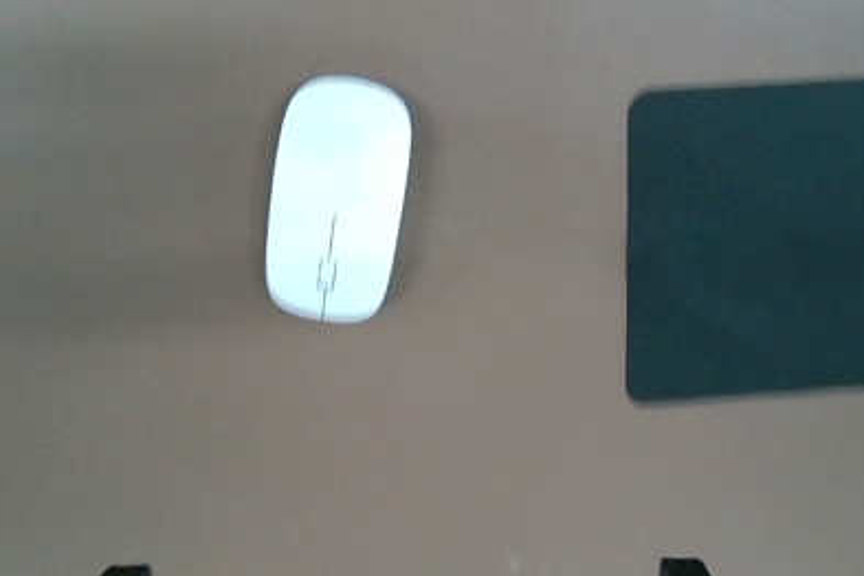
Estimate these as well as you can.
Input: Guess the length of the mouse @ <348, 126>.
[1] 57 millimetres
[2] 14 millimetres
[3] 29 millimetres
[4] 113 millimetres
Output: [4] 113 millimetres
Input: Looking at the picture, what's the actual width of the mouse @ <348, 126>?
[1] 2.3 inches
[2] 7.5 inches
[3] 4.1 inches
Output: [1] 2.3 inches
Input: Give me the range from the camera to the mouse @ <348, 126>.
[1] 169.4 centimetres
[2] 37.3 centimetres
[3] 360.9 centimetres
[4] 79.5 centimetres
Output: [2] 37.3 centimetres
